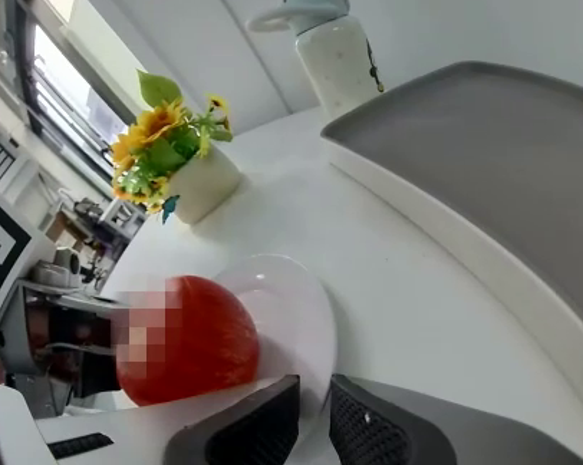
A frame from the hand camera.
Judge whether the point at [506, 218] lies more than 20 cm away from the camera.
No.
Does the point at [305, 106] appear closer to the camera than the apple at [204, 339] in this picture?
No.
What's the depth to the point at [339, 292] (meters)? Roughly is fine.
About 0.13 m.
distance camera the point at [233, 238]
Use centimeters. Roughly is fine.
About 25 cm.
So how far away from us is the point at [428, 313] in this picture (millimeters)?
About 95 mm.
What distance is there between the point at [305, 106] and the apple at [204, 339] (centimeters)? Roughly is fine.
About 61 cm.
